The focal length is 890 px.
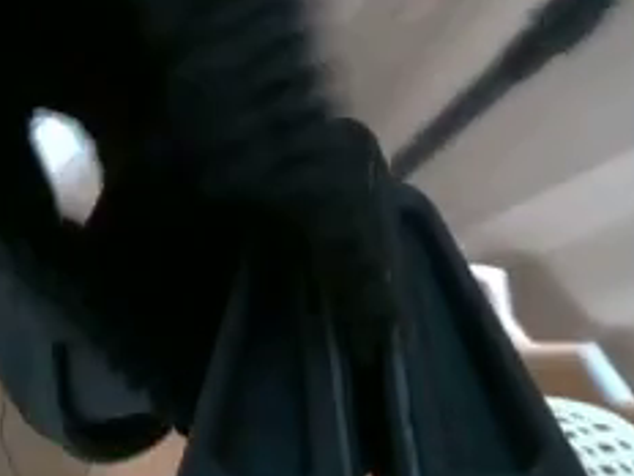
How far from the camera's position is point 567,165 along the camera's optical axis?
1000 millimetres

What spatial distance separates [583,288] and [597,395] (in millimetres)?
274

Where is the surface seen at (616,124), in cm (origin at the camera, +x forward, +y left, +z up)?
(91.0, -30.1, 11.4)

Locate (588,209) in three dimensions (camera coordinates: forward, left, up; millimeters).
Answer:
(1079, -324, 34)

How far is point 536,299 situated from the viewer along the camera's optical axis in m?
1.331

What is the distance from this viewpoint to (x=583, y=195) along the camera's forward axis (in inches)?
41.01

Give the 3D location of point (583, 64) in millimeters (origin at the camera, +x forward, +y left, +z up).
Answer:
(914, -270, 176)

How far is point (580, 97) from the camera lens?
939 millimetres

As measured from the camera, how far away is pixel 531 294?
1.328 meters

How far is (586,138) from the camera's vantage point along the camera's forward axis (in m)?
0.955

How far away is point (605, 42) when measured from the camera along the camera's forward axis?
2.869 feet

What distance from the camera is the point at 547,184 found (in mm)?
1041

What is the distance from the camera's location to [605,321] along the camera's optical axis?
124.5cm
